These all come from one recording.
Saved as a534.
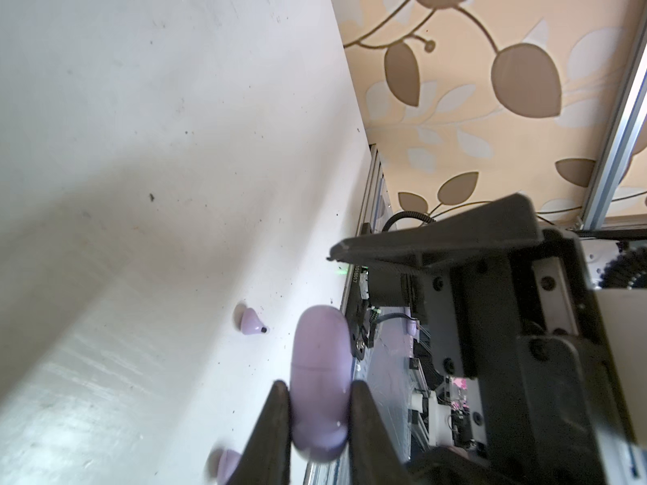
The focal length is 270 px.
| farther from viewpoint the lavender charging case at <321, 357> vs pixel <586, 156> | pixel <586, 156> |
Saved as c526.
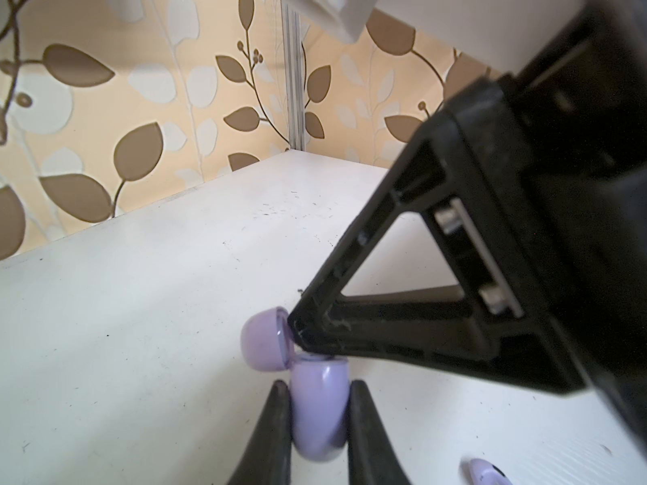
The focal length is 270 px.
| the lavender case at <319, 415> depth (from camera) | 8 centimetres |
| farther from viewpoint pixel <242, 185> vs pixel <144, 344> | pixel <242, 185> |
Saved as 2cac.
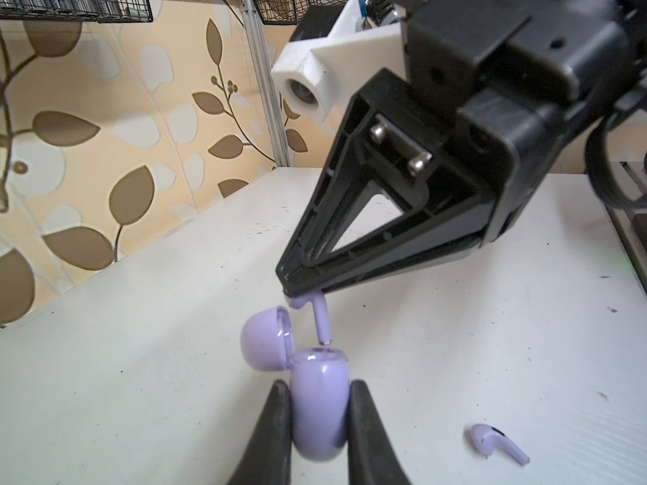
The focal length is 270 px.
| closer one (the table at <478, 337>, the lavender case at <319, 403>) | the lavender case |
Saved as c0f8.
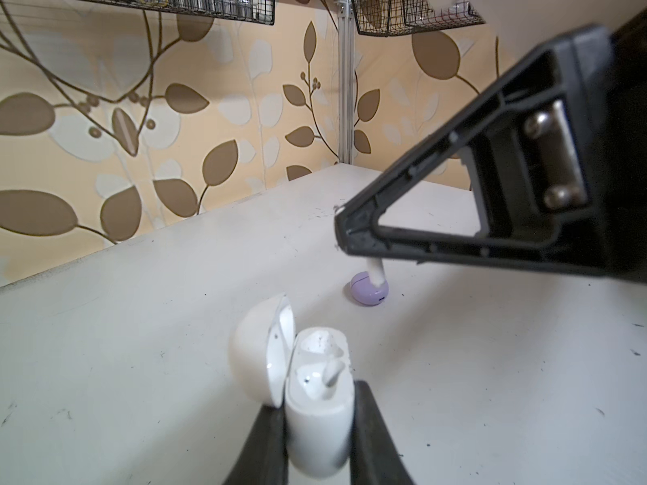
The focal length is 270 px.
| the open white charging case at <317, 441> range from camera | 7 centimetres |
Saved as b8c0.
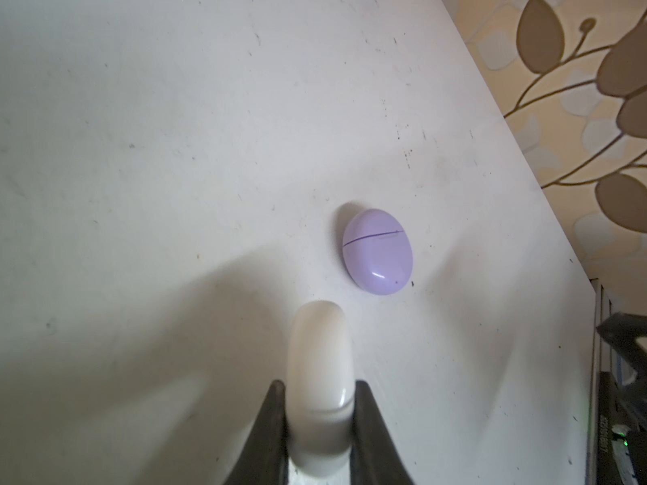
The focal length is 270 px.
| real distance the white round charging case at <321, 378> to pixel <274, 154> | 12 centimetres |
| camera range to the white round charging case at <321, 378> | 8 centimetres |
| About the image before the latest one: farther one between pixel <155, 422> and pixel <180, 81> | pixel <180, 81> |
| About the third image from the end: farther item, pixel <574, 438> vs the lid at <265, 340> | pixel <574, 438> |
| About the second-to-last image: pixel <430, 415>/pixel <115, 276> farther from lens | pixel <115, 276> |
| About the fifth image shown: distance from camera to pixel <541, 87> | 46 centimetres |
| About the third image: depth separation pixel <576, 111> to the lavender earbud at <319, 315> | 5 centimetres |
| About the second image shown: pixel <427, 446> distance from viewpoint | 19 centimetres |
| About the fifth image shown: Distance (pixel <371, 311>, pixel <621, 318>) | 13 centimetres |
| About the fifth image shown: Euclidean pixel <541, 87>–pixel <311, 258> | 55 centimetres |
